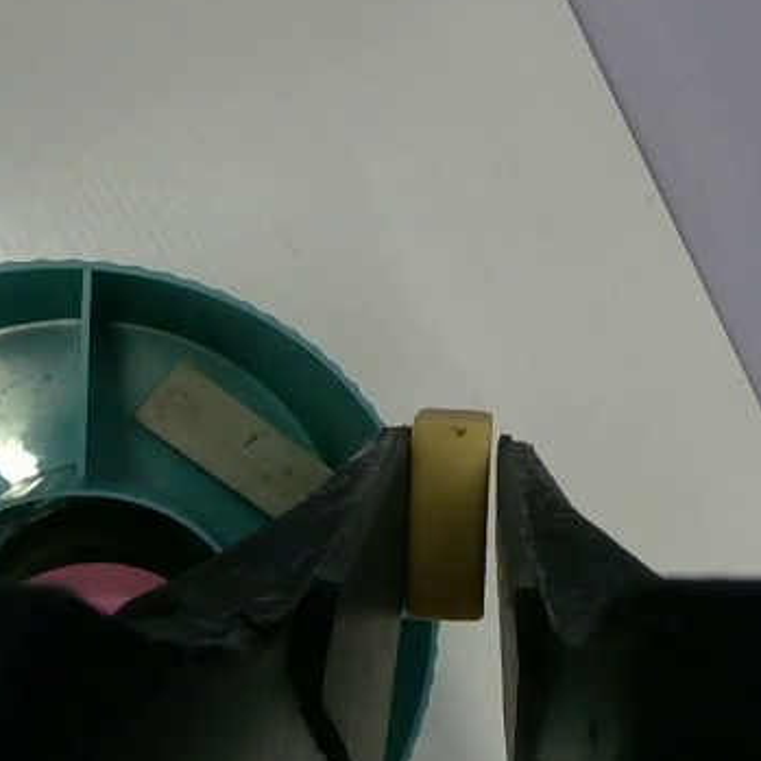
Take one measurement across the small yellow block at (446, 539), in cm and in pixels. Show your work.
Actual size ≈ 3.4 cm
Opposite edges: (442, 620), (454, 411)
Apparent size = √((454 - 442)² + (620 - 411)²) = 209 px
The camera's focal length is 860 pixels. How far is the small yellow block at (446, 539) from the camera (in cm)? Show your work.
Depth = focal length × actual size / apparent size = 860 × 3.4 / 209 = 14.0 cm
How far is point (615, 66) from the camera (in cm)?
33.1
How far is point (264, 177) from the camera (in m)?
0.279
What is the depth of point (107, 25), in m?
0.264
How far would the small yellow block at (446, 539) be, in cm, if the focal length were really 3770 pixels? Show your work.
Depth = focal length × actual size / apparent size = 3770 × 3.4 / 209 = 61.3 cm
